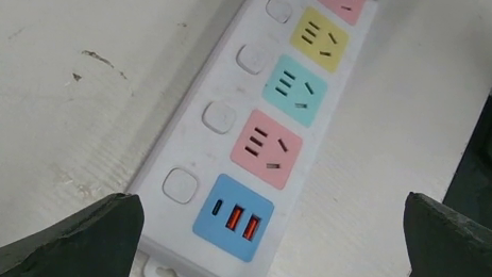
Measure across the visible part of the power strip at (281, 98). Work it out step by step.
Physical span ≈ 7.9 cm
Edge pixels: (204, 66), (330, 119)
Span in pixels = √((330 − 204)² + (119 − 66)²) = 137 px
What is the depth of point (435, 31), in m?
0.385
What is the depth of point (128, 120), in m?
0.248
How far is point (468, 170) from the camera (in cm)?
35.8
